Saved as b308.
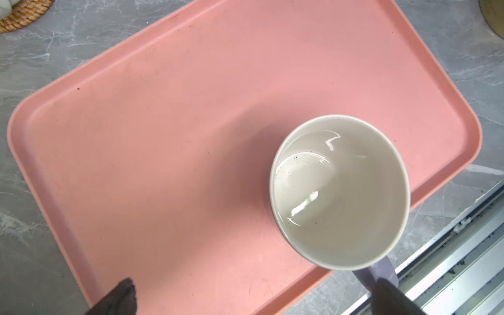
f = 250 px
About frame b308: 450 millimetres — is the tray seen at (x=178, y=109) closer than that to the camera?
yep

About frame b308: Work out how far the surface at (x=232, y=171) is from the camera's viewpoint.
233 millimetres

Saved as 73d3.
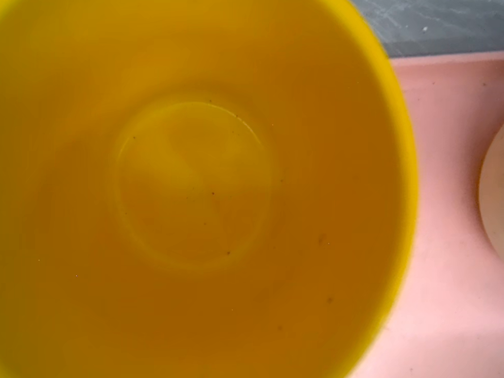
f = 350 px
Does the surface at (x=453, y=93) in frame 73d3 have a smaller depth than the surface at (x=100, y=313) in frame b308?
nope

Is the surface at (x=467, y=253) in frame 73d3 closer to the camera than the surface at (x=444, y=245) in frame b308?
yep

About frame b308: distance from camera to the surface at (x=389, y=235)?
150 millimetres

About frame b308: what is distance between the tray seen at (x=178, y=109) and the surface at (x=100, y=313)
187 millimetres

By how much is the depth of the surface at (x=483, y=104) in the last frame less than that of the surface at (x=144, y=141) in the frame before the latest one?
67 millimetres

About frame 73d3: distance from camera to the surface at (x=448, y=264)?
166 millimetres

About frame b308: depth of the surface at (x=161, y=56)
245 millimetres

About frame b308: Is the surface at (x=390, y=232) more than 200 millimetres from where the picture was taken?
nope

